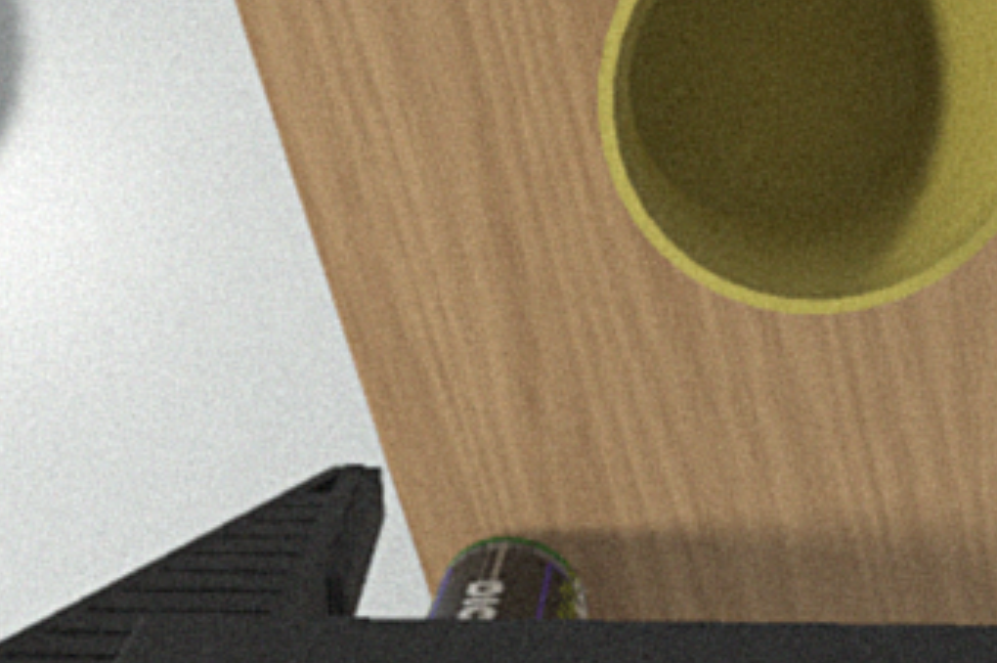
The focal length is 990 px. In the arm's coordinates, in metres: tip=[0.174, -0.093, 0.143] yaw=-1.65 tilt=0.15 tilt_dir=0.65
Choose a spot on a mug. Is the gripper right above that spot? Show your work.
Mug: at (840, 77)
Going straight down, the gripper lands at: (684, 240)
Gap right in the picture ≈ 0.043 m
Gap up in the picture ≈ 0.050 m
Picture right, in the arm's axes = (cos(yaw), sin(yaw)) = (cos(-1.65), sin(-1.65)) = (-0.079, -0.997)
Picture up, in the arm's axes = (-sin(yaw), cos(yaw)) = (0.997, -0.079)
Move = gap right · picture right + gap up · picture up = 0.043 · (-0.079, -0.997) + 0.050 · (0.997, -0.079) = (0.046, -0.047) m
Goal = tip + move = (0.174, -0.093) + (0.046, -0.047) = (0.220, -0.140) m
Length of the move = √(0.046² + (-0.047)²) = 0.066 m
Lined up (within 0.02 m)? 0.066 ≥ 0.02, so no
